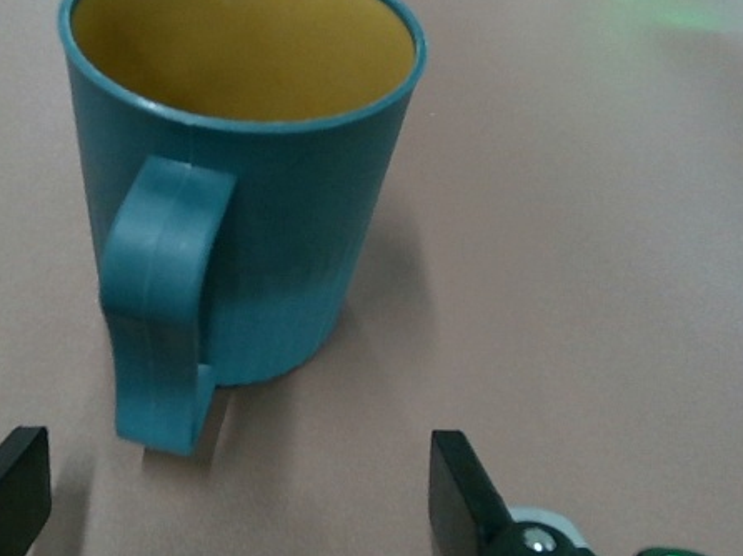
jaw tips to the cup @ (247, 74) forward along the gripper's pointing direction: 0.032 m
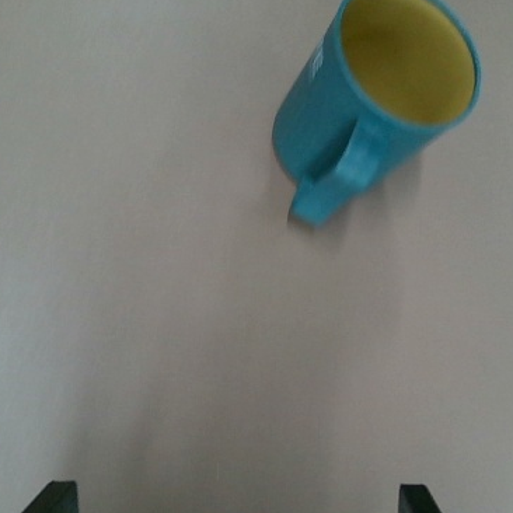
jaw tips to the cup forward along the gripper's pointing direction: 0.152 m
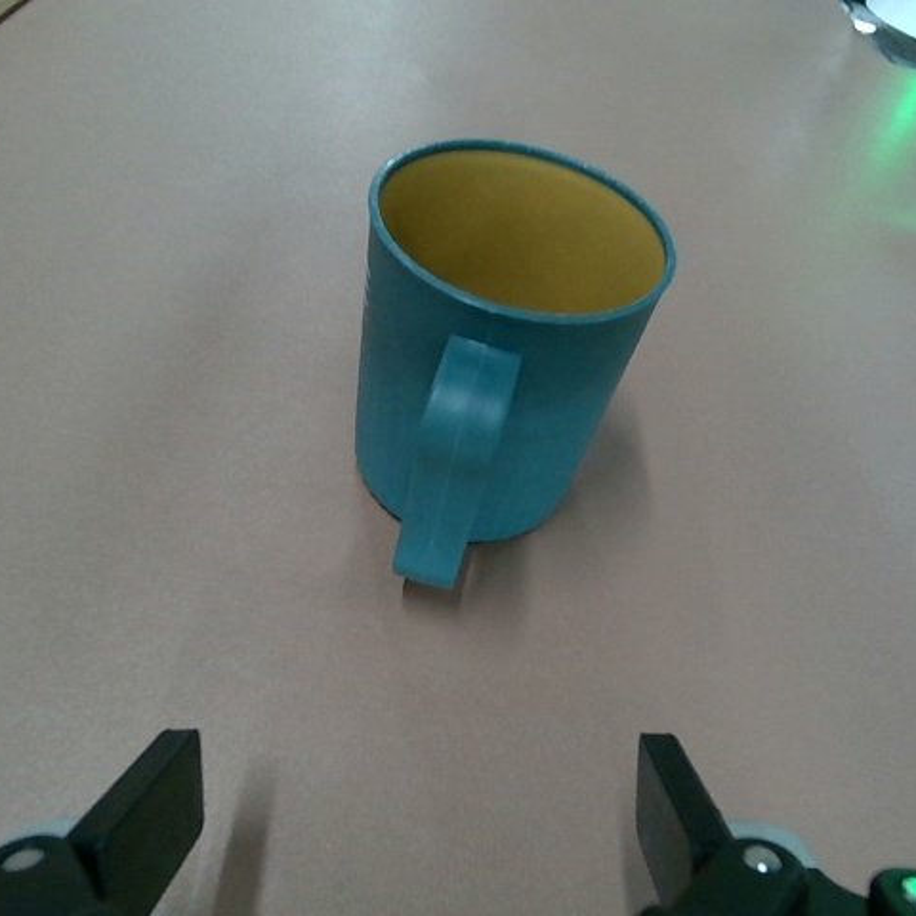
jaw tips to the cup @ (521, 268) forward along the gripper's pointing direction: 0.085 m
